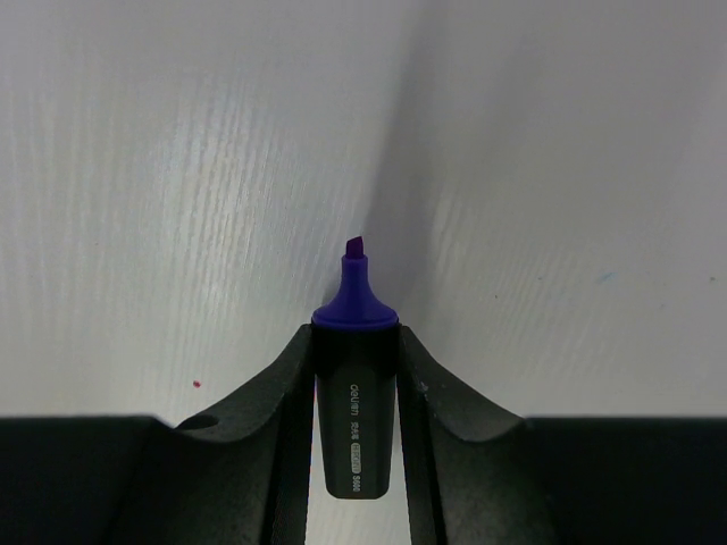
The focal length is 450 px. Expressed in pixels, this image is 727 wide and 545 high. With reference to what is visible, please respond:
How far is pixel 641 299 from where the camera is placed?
15.6cm

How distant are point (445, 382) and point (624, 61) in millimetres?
109

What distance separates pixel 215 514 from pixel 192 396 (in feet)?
0.435

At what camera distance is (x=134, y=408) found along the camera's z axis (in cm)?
17.4

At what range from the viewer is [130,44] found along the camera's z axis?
0.419 ft

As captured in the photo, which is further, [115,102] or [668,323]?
[668,323]

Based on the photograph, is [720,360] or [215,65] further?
[720,360]

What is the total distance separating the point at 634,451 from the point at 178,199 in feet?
0.465

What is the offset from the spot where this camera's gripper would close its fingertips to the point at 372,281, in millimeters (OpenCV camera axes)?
(6, -18, 5)

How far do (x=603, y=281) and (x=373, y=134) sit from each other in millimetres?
94

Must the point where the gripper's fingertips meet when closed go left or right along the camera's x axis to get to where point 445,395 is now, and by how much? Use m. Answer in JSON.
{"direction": "right", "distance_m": 0.019}

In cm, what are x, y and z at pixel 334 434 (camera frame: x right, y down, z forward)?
(-0.9, 5.5, 15.2)

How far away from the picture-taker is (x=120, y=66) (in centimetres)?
13.0

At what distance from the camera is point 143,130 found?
0.447ft

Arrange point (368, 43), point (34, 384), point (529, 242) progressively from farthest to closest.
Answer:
point (34, 384) → point (529, 242) → point (368, 43)

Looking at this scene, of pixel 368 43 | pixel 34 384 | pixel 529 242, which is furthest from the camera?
pixel 34 384

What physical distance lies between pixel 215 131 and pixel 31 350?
0.364ft

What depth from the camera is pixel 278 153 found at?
0.455 ft

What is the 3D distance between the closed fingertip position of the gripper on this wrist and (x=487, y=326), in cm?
4.9

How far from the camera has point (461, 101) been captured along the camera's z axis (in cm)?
13.3

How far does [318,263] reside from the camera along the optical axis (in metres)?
0.152

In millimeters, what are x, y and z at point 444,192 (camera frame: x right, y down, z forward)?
(27, -26, 143)

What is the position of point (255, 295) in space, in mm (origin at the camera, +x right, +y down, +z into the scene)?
(-37, 8, 156)

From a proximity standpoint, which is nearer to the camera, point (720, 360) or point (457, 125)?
point (457, 125)

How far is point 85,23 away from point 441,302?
138 millimetres

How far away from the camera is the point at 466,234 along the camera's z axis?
14.8 centimetres

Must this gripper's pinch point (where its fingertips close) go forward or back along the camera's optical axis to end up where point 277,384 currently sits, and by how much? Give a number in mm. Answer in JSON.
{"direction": "back", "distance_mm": 54}
